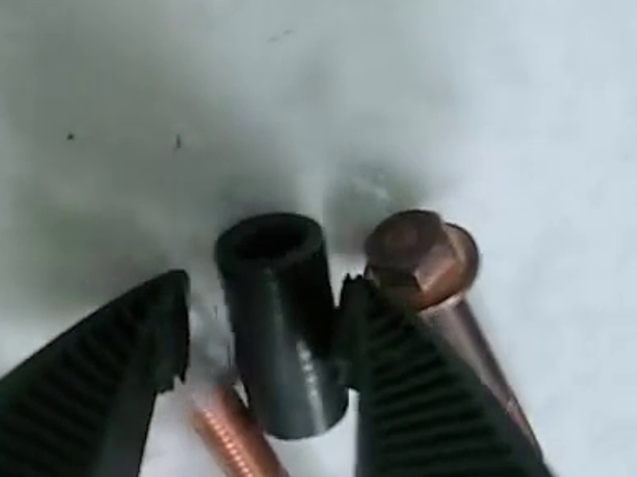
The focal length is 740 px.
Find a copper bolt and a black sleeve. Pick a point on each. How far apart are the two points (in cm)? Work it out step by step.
Copper bolt: pixel (418, 257), depth ≈ 11.5 cm
Black sleeve: pixel (283, 328), depth ≈ 10.9 cm
Difference across the image ≈ 2.3 cm
Depth difference = 11.5 - 10.9 = 0.6 cm
Straight-line distance = sqrt(difference across the image^2 + depth difference^2) = sqrt(2.3^2 + 0.6^2) = 2.4 cm
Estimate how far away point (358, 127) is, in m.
0.119
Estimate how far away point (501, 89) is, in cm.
12.7
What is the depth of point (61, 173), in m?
0.104
